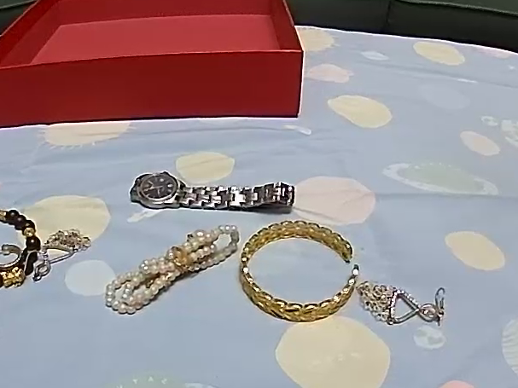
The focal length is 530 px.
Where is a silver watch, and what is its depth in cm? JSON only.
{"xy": [155, 189], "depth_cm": 29.1}
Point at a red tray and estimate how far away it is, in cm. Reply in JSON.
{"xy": [80, 27], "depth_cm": 52.1}
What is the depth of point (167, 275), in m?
0.24
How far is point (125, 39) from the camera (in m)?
0.48
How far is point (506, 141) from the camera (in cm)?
32.3
